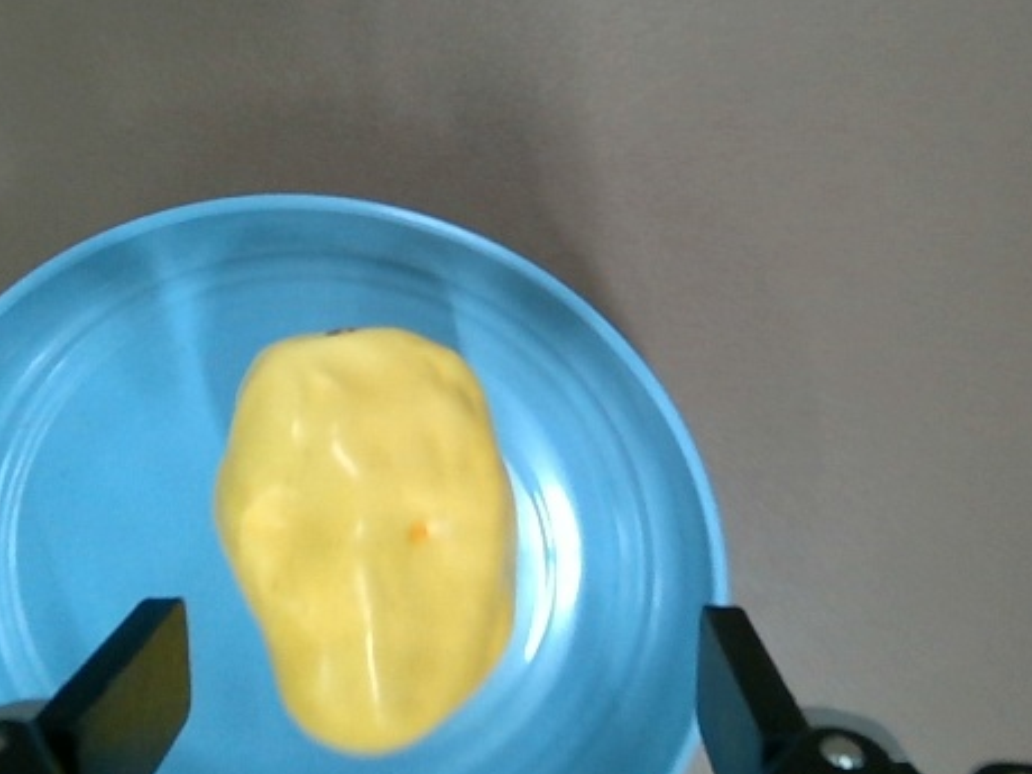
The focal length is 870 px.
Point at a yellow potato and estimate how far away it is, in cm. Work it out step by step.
Location: (364, 494)
Edge pixels: (314, 334), (428, 731)
Size in pixels = sqrt((428 - 314)^2 + (731 - 334)^2) = 413 px
True size ≈ 8.4 cm
Depth = focal length * true size / size in pixels = 870 * 8.4 / 413 = 17.7 cm
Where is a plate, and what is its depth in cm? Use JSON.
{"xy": [41, 501], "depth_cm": 21.2}
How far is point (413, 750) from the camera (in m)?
0.231
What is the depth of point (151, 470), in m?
0.214
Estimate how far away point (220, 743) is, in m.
0.228
